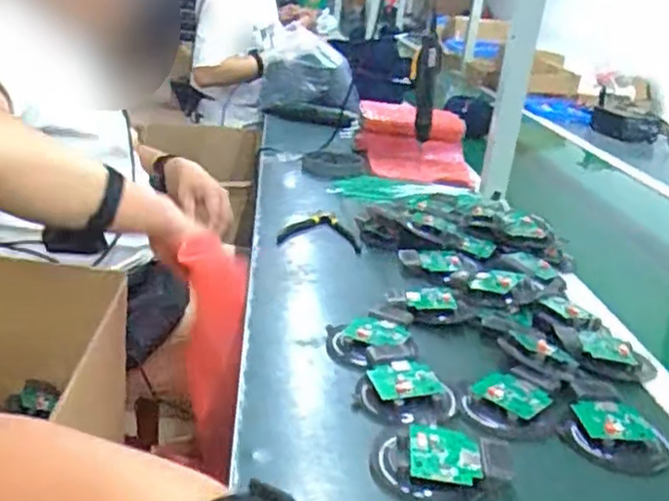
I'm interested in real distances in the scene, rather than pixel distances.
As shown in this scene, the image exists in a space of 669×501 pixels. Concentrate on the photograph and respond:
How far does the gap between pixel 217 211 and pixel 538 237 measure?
54.1 cm

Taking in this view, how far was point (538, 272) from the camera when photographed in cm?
92.7

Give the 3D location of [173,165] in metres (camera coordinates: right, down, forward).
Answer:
(-0.287, -0.151, 1.267)

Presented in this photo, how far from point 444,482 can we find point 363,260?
0.442 m

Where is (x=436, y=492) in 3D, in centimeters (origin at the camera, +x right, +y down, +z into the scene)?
(7.7, 18.2, 54.6)

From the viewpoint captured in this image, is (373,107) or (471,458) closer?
(471,458)

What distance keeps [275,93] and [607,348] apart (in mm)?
1274

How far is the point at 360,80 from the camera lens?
1.881 m

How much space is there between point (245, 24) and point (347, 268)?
1.314 m

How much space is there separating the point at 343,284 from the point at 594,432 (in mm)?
350

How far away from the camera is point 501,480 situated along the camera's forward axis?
547mm

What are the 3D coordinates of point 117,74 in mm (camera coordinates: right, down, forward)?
(-593, -481, 1925)

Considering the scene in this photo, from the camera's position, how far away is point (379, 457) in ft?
1.878

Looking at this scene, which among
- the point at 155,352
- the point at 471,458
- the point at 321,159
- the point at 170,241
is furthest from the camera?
the point at 321,159

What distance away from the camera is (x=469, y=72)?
2.682 m

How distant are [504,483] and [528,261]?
0.441 meters

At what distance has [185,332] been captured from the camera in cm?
107.0

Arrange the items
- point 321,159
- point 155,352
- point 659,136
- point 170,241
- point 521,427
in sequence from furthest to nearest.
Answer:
point 659,136
point 321,159
point 155,352
point 170,241
point 521,427

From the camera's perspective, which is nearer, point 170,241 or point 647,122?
point 170,241

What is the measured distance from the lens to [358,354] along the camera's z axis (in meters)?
0.717

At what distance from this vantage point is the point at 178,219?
866 mm

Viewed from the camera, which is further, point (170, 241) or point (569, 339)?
point (170, 241)

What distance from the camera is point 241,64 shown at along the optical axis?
6.604ft
